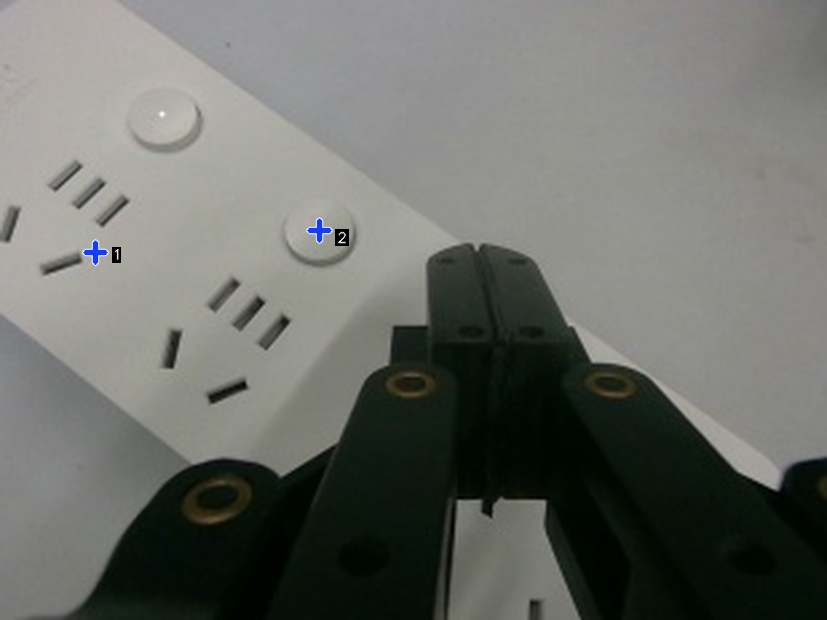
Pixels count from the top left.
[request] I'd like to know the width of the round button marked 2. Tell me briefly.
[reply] Maybe 0.6 inches.
